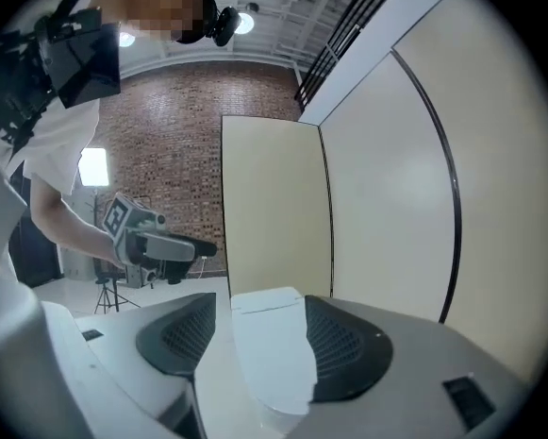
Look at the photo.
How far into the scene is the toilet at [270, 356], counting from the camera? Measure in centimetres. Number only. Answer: 34.3
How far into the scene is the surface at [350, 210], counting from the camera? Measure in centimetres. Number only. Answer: 96.7
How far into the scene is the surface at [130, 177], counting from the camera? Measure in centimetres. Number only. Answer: 185.2
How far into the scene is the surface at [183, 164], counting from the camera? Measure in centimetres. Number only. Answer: 216.9
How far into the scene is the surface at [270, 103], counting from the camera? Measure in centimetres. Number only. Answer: 270.4
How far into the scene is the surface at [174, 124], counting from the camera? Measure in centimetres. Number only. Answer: 212.8
